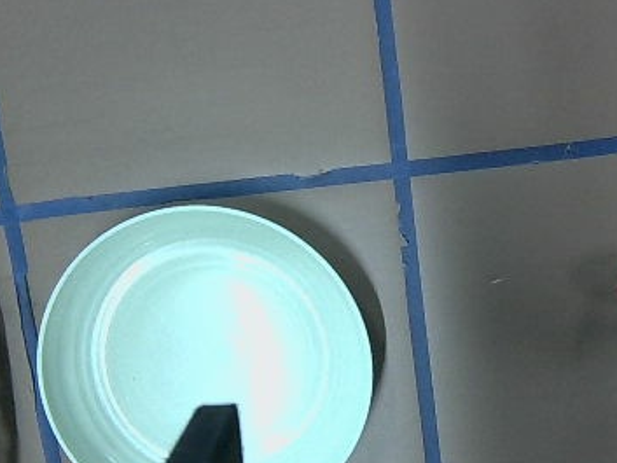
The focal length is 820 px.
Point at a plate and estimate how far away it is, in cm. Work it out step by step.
Position in the image: (196, 306)
Opposite edges: (40, 328), (371, 393)
Size in the image = √((371 − 40)² + (393 − 328)²) = 337 px
Real size ≈ 19.8 cm
Depth = focal length × real size / size in the image = 820 × 19.8 / 337 = 48.2 cm
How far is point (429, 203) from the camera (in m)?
0.487
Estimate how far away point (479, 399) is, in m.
0.504
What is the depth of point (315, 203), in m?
0.488
